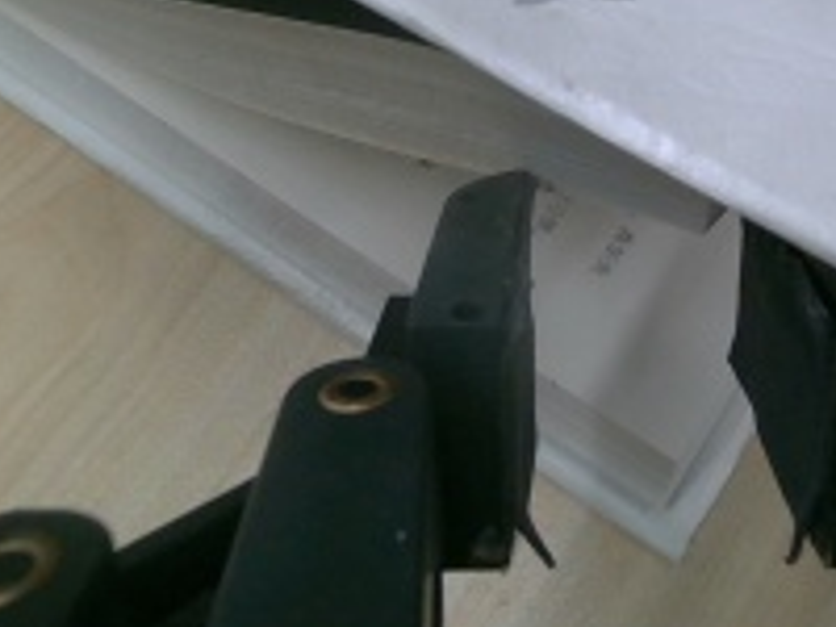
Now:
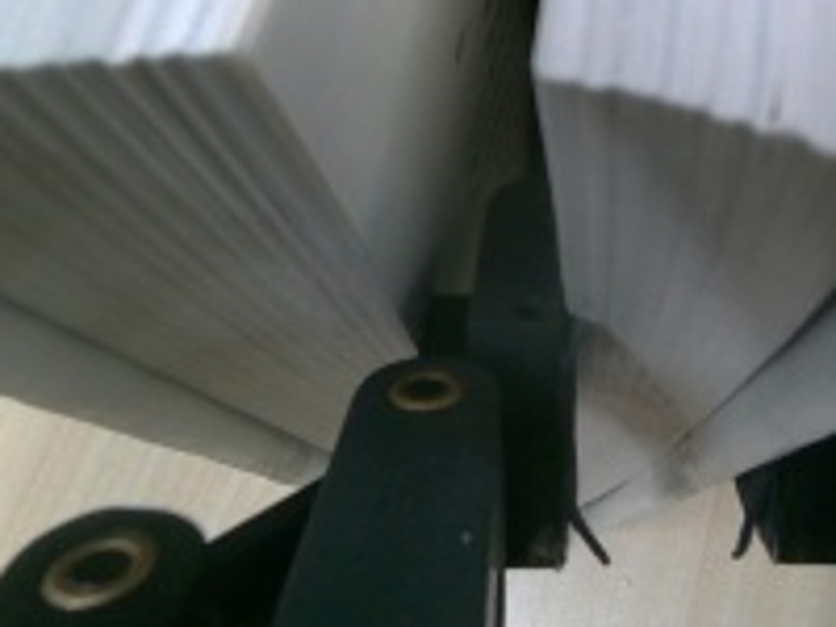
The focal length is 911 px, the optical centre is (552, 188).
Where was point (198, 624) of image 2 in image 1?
on the gripper
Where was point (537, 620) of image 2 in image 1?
hidden
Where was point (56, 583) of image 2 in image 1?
on the gripper
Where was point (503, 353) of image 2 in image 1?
on the gripper
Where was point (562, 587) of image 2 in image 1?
hidden
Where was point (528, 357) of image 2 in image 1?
on the gripper
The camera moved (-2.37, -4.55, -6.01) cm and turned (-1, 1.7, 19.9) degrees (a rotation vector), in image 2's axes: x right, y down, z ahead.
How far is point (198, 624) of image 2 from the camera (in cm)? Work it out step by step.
Same point in image 1: it moves with the camera, so can't triangulate
Estimated depth ≈ 5.9 cm
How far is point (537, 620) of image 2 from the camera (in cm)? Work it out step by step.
Same point in image 1: hidden, so can't triangulate
Estimated depth ≈ 22.0 cm
